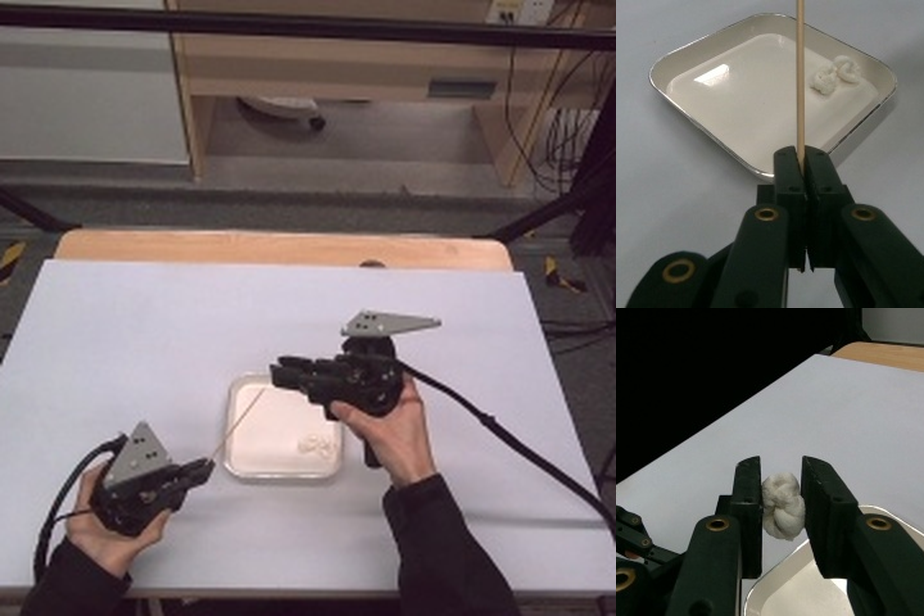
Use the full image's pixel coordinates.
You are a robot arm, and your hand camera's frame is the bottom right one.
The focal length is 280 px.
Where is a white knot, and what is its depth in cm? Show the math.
Pixel: (782, 505)
Opposite edges: (782, 472), (785, 539)
Apparent size = sqrt((785 - 782)^2 + (539 - 472)^2) = 67 px
Physical size: about 2.5 cm
Depth = focal length * physical size / apparent size = 280 * 2.5 / 67 = 10.4 cm
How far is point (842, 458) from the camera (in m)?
0.329
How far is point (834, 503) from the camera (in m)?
0.075
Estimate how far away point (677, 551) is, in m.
0.322
